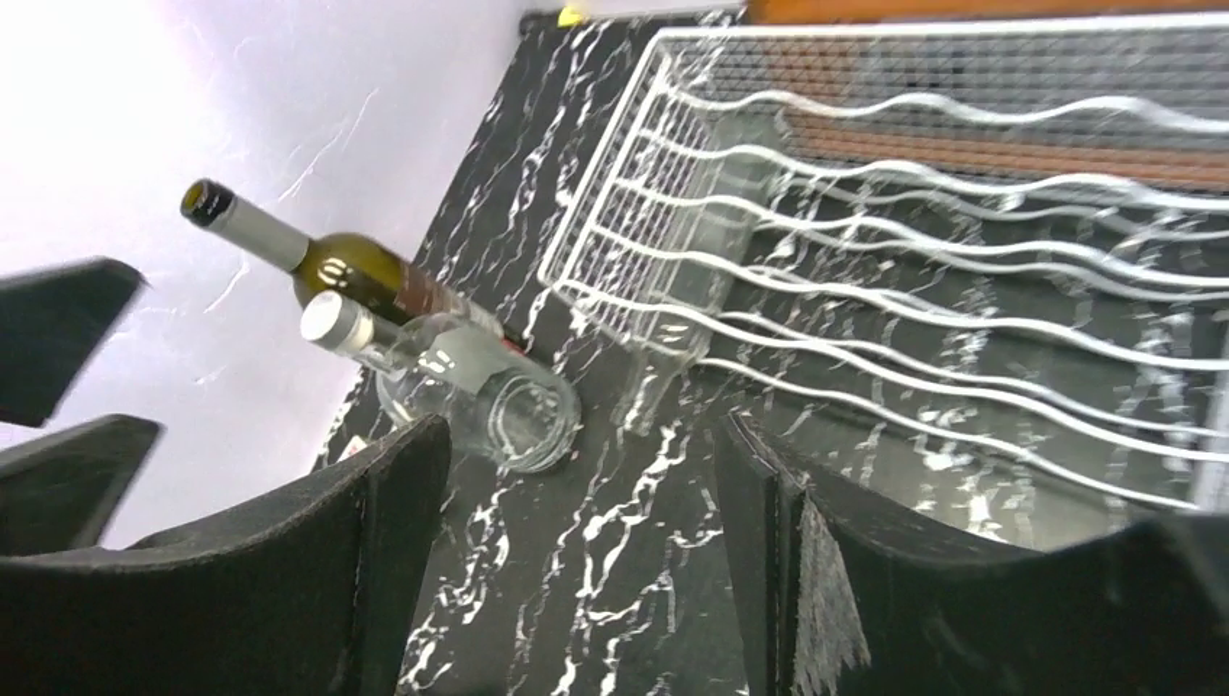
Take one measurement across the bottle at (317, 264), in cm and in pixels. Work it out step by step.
Physical size ≈ 28.8 cm
Opposite edges: (185, 216), (524, 340)
Size in pixels = sqrt((524 - 185)^2 + (340 - 216)^2) = 361 px
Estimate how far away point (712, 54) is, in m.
0.435
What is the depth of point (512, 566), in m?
0.517
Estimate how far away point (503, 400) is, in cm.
45.3
